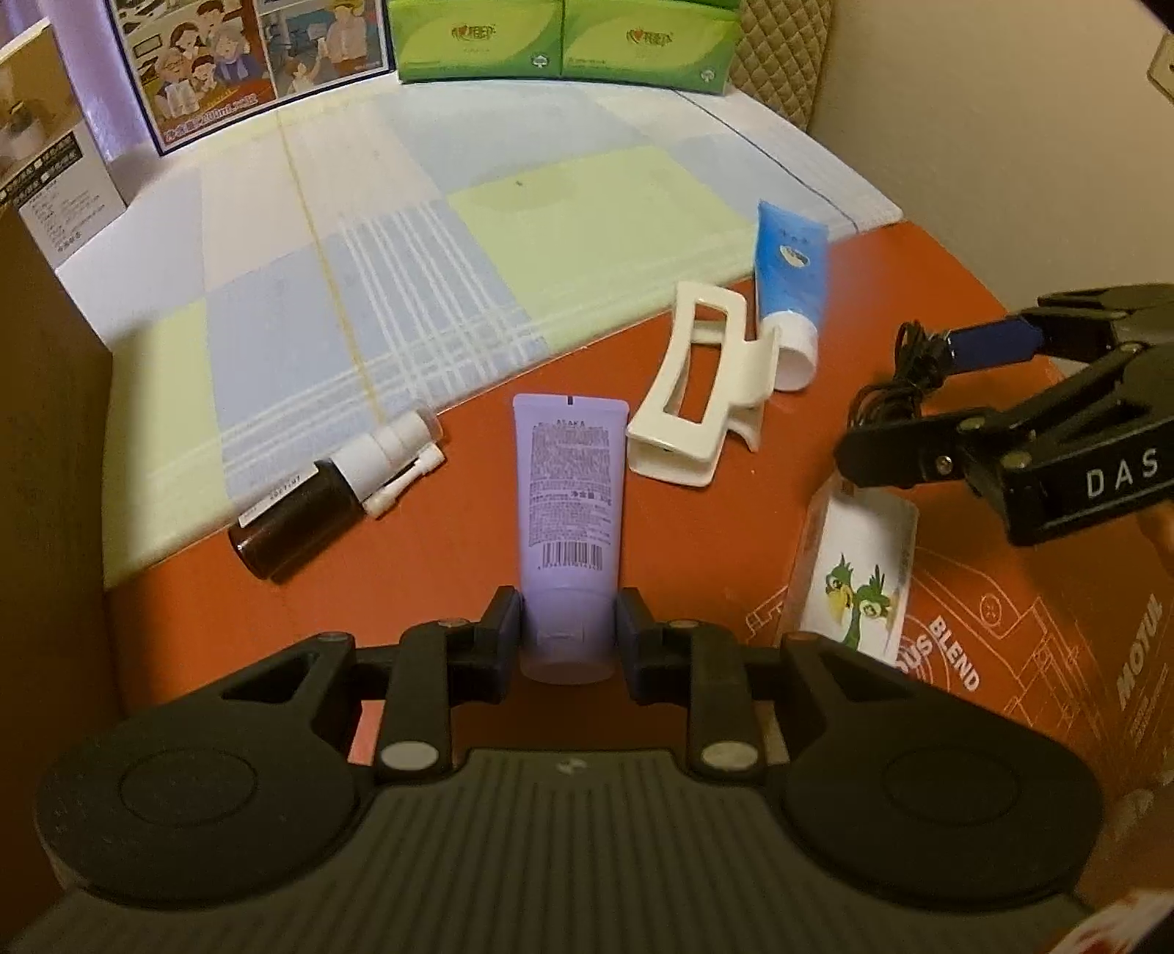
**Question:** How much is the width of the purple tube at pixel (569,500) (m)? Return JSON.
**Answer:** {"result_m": 0.030}

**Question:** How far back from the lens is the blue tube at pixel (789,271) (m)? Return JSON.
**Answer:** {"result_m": 0.251}

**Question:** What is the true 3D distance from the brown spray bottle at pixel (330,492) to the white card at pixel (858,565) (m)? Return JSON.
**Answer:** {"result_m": 0.184}

